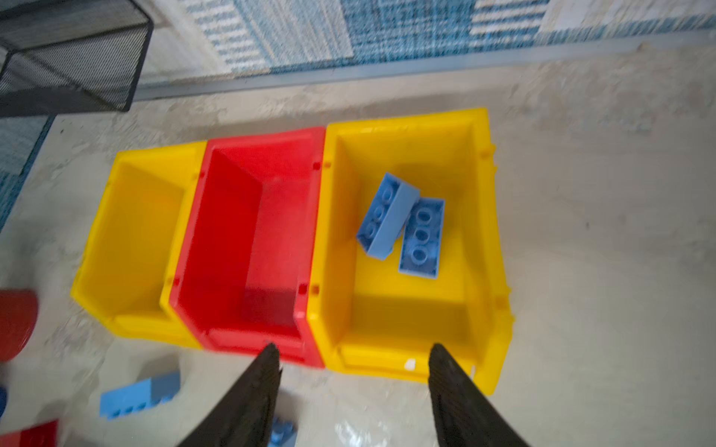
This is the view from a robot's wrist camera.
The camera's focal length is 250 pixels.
The left/right displacement of the red container at column 239, row 291 relative to the tool tip is 121 mm to the left.
From the hand camera's perspective, the blue studded plastic brick at column 396, row 196 is offset from the gripper centerline by 15 mm up.
Getting the TCP in line with the studs-up blue brick at column 153, row 392 takes 196 mm to the left and 160 mm down.
I need to move sideways to line up with the end yellow container at column 381, row 314, and the move is 24 mm to the right.
The left/right displacement of the blue studded plastic brick at column 396, row 196 relative to the tool tip is 33 mm to the right.
